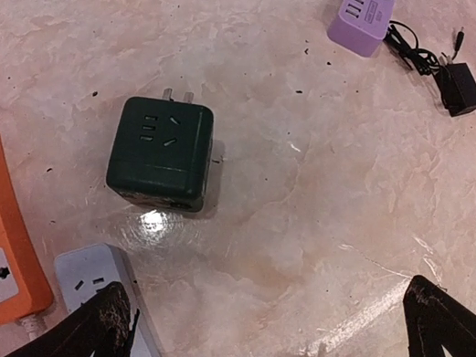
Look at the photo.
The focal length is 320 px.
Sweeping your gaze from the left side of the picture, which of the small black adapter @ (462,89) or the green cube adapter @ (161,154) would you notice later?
the small black adapter
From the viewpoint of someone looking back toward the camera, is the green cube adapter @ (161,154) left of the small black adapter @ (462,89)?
no
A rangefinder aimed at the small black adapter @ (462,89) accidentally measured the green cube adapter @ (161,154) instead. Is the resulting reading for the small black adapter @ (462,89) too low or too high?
too low
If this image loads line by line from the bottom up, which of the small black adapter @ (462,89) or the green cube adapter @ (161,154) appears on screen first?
the green cube adapter
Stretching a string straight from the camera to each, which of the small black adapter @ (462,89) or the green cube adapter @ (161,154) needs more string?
the small black adapter
